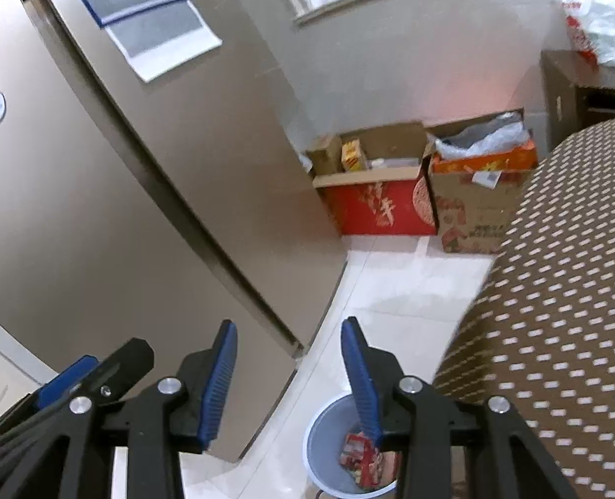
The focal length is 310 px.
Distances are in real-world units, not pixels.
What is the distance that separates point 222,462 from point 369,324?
708 millimetres

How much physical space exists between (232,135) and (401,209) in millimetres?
717

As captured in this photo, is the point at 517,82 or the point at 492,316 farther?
the point at 517,82

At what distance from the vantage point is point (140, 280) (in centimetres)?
56.1

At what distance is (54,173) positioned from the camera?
0.399m

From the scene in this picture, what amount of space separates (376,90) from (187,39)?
2.437ft

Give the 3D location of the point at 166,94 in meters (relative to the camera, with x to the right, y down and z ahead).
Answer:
(-0.316, -0.356, 0.577)

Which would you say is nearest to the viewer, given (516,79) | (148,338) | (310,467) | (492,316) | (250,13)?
(492,316)

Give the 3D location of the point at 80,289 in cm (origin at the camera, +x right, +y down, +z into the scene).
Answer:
(-42.2, 7.7, 45.3)

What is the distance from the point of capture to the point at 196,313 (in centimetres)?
68.1

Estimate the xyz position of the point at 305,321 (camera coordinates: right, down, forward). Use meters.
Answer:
(-0.004, 0.246, 1.033)

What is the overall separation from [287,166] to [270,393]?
0.727 m

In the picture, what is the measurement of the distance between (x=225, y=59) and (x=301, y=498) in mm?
1263

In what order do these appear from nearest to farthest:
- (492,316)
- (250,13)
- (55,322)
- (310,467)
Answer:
(492,316), (55,322), (310,467), (250,13)

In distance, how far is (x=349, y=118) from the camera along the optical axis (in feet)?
4.005

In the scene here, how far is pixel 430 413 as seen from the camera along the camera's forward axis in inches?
2.54

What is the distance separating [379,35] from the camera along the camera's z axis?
2.886 feet

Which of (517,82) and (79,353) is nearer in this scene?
(79,353)

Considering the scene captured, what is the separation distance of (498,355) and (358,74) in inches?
46.10

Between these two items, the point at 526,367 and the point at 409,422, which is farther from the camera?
the point at 526,367

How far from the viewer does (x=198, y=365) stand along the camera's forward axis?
0.286 feet

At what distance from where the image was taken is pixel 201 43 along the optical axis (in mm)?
636

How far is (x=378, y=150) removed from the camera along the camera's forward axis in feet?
4.054
